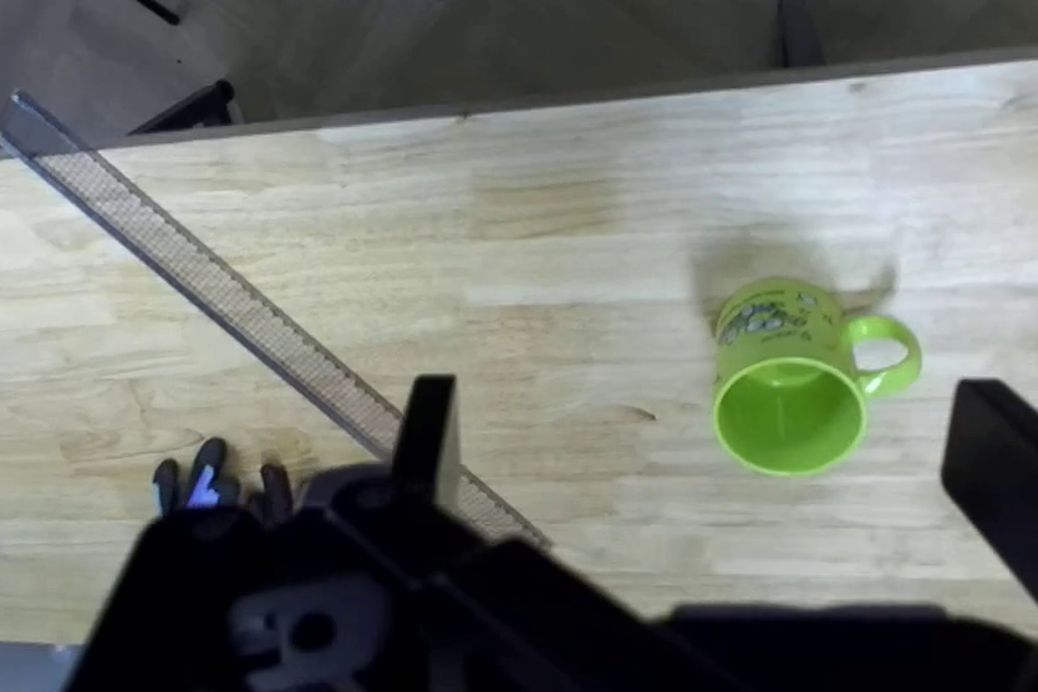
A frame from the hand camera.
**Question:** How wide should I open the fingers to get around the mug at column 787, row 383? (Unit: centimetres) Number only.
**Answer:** 11.5

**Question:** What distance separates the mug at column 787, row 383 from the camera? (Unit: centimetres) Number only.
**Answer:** 60.7

